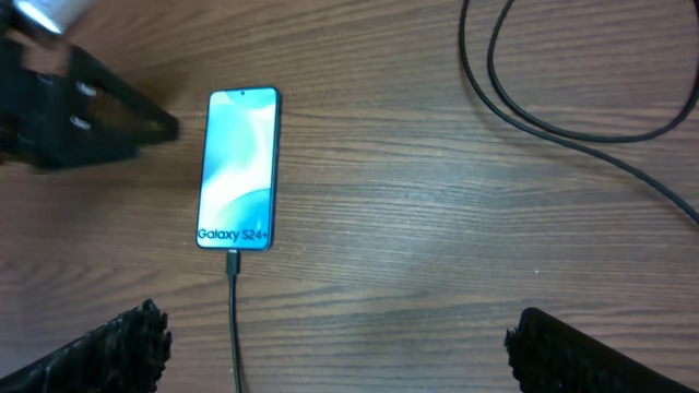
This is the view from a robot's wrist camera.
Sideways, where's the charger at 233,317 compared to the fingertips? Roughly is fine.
About 10 cm left.
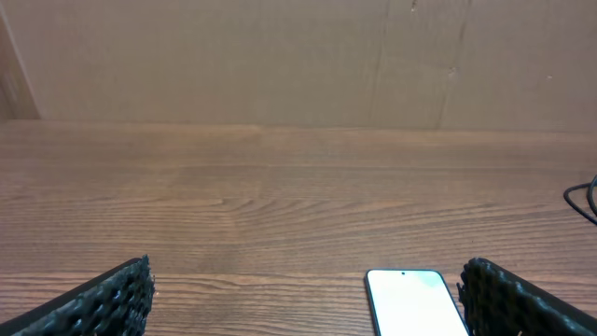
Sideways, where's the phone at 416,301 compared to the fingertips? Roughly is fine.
About 11 cm right.
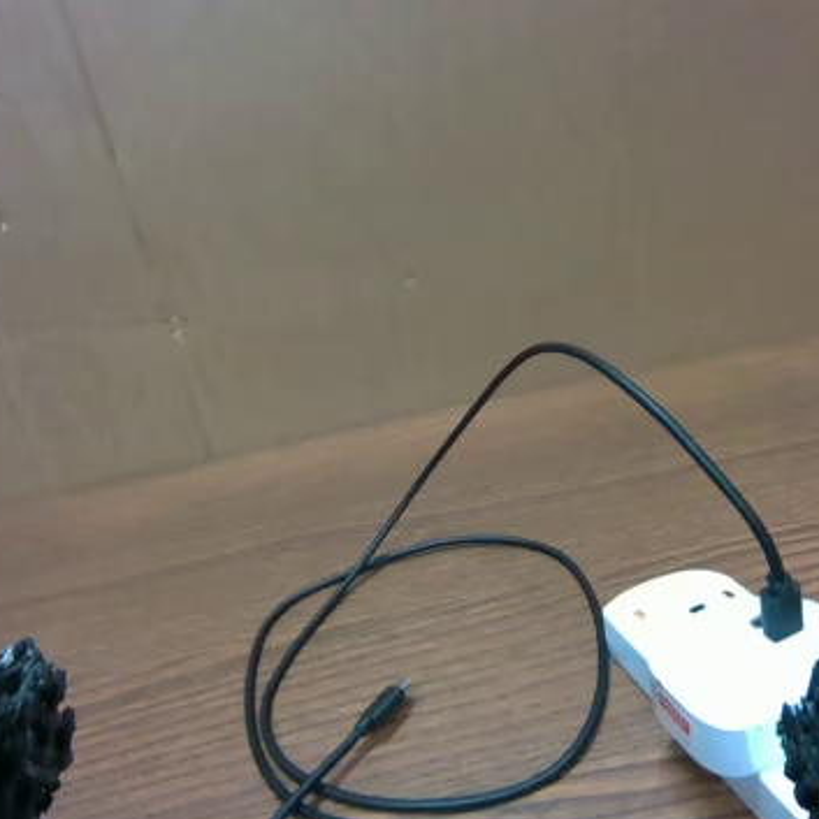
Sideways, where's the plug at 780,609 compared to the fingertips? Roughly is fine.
About 12 cm right.
